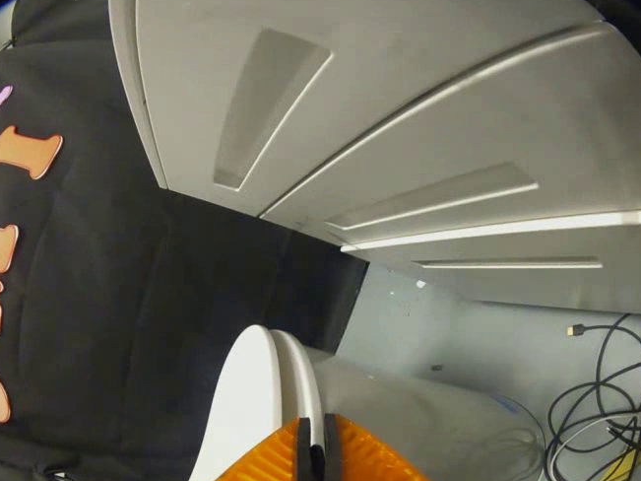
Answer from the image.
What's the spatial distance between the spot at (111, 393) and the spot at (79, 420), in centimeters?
24.9 cm.

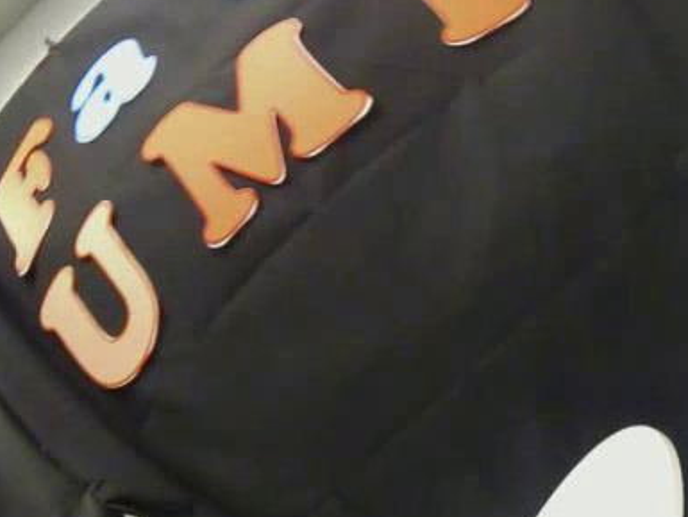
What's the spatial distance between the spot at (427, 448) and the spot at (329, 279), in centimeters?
37.6 cm.

